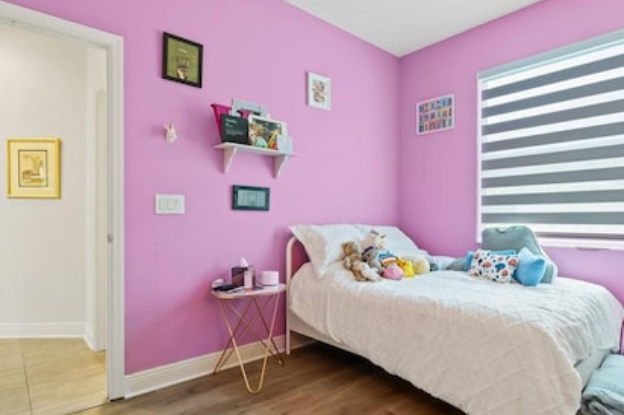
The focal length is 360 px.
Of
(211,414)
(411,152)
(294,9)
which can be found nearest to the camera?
(211,414)

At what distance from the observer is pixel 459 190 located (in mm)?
3211

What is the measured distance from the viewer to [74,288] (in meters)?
3.64

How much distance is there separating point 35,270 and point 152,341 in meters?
1.97

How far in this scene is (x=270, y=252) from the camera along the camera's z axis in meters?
2.89

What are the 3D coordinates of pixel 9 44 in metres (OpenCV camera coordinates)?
(-2.60, -1.43, 3.73)

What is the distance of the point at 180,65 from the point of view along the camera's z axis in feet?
8.30

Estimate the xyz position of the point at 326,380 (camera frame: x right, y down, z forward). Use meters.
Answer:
(0.12, 1.13, 2.35)

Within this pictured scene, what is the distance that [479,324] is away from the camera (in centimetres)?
163

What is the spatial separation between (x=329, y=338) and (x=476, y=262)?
3.91 ft

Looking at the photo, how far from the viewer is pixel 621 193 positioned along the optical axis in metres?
2.21

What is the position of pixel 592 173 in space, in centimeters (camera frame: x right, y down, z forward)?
(205, -25, 236)

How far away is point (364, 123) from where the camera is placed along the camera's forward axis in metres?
3.50

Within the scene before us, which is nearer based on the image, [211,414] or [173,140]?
[211,414]

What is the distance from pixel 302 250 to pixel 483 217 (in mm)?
1621

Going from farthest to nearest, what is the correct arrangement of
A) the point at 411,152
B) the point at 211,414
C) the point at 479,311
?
the point at 411,152
the point at 211,414
the point at 479,311

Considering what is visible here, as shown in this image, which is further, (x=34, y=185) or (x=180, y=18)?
(x=34, y=185)

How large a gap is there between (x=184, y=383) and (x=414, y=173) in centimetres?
267

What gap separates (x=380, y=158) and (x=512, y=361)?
8.11ft

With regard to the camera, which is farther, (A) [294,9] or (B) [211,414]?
(A) [294,9]

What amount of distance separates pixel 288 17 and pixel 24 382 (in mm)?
3107

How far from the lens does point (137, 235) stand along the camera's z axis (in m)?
2.37

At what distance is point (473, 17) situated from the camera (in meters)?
2.95
